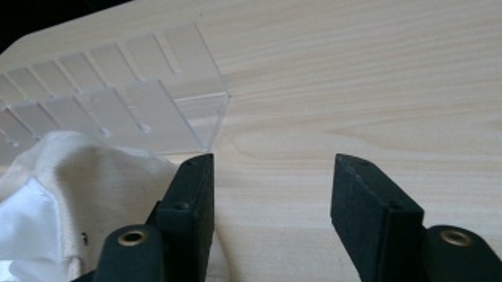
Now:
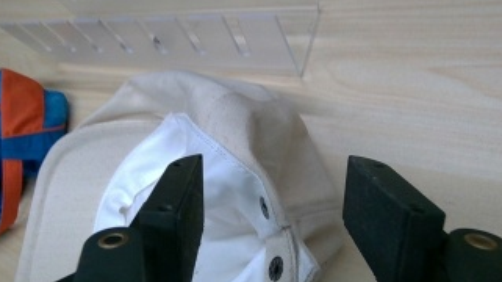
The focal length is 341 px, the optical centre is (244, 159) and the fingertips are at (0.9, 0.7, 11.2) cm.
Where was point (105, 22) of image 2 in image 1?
[12, 109]
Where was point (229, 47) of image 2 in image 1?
[129, 123]
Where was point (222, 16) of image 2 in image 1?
[114, 88]
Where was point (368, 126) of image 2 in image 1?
[272, 191]
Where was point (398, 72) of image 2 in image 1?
[299, 138]
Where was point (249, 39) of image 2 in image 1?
[142, 109]
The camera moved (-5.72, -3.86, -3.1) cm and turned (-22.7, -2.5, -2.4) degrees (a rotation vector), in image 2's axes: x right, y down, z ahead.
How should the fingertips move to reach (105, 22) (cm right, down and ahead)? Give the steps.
In image 1: (12, 109)
Lens distortion: small
Without the rotation = (12, 109) rotated by (22.7, 2.5, 2.4) degrees = (5, -53)
Parallax in x = 5 − 105 = -100 px
Pixels from centre = 5 − 244 = -239 px
Depth = (focal length × move right − pixels from centre × move ahead) / parallax = (341 × (-5.72) − (-239) × (-3.1)) / (-100) = (-1950.52 − 740.9) / (-100) = -2691.42 / (-100) = 26.9 cm
Right of the camera ≈ -11.1 cm
Down from the camera ≈ -10.9 cm
Offset = (right, down, depth) − fingertips = (-11.1, -10.9, 26.9) − (0.9, 0.7, 11.2) = (-12.0, -11.6, 15.7) cm
If I closed now, would that point be between the fingertips? no
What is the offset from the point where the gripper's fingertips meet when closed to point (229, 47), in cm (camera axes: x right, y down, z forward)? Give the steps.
In image 1: (129, 123)
Lens distortion: small
Without the rotation = (129, 123) rotated by (22.7, 2.5, 2.4) degrees = (136, -32)
Parallax in x = 136 − 229 = -93 px
Pixels from centre = 136 − 244 = -108 px
Depth = (focal length × move right − pixels from centre × move ahead) / parallax = (341 × (-5.72) − (-108) × (-3.1)) / (-93) = (-1950.52 − 334.8) / (-93) = -2285.32 / (-93) = 24.6 cm
Right of the camera = (x − centre x) × depth / focal length = (229 − 244) × 24.6 / 341 = -1.1 cm
Down from the camera = (y − centre y) × depth / focal length = (47 − 159) × 24.6 / 341 = -8.1 cm
Offset = (right, down, depth) − fingertips = (-1.1, -8.1, 24.6) − (0.9, 0.7, 11.2) = (-2.0, -8.8, 13.4) cm
If I closed now, would that point be between the fingertips? no
